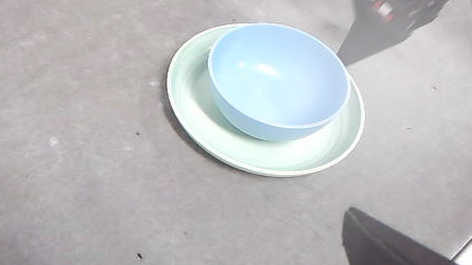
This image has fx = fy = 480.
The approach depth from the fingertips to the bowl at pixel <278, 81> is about 39.0 centimetres.
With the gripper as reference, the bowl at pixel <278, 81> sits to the right.
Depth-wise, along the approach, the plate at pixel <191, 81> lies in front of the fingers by 37.9 centimetres.
